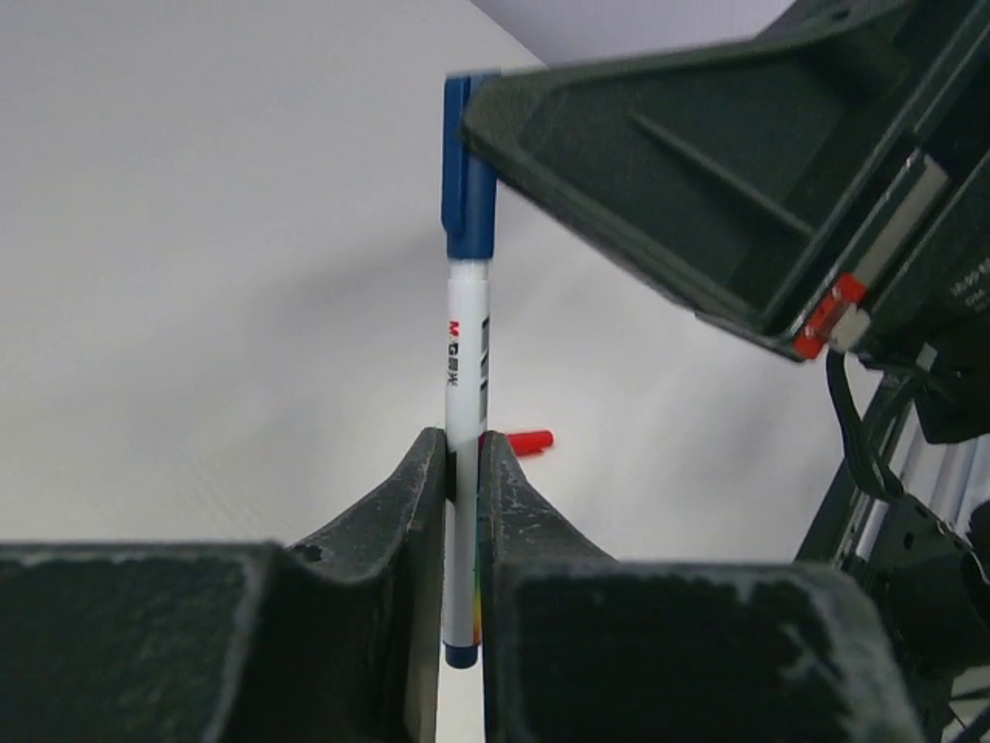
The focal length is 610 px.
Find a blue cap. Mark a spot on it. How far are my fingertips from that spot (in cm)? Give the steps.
Where the fingertips would meet: at (498, 452), depth ≈ 14.9 cm
Blue cap: at (469, 178), depth ≈ 13.1 cm
Forward = object depth − fingertip depth = 13.1 − 14.9 = -1.8 cm
Right of the fingertips ≈ -0.6 cm
Down from the fingertips ≈ -6.2 cm
Distance = √(forward² + right² + down²) = √((-1.8)² + (-0.6)² + (-6.2)²) = 6.5 cm
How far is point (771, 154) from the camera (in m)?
0.133
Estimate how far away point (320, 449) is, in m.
0.324
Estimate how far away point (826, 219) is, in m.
0.129
